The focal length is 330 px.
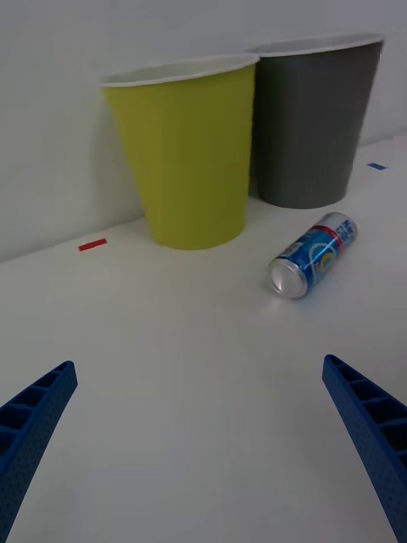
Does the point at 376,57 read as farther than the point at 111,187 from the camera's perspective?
No

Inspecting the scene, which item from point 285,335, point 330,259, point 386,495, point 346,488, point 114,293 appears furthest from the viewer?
point 114,293

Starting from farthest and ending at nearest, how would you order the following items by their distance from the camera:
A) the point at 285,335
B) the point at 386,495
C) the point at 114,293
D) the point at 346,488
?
the point at 114,293 > the point at 285,335 > the point at 346,488 > the point at 386,495

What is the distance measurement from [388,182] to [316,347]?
0.427 meters

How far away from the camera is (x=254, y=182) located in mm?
638

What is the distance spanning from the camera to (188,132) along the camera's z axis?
0.388 metres

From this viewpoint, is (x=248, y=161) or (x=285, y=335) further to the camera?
(x=248, y=161)

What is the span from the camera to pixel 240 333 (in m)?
0.359

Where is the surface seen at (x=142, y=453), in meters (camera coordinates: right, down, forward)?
(-0.047, 0.144, 0.264)

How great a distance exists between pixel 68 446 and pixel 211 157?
345 mm

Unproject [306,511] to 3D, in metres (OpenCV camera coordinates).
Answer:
(0.070, 0.160, 0.221)

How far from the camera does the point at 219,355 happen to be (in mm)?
337

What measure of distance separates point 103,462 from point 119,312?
0.184 m

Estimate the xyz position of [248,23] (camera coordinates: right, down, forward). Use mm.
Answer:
(75, -401, 529)

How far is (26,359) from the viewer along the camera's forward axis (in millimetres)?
367

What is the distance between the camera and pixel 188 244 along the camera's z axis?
1.642 feet

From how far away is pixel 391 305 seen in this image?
0.360 meters

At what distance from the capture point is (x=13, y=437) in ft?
0.316

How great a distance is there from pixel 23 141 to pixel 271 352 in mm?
454

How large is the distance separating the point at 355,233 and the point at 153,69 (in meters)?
0.380

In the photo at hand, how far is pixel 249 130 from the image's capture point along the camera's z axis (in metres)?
0.451

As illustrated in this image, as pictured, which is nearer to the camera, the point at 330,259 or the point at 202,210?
the point at 330,259

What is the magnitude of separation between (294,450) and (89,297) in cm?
31.3
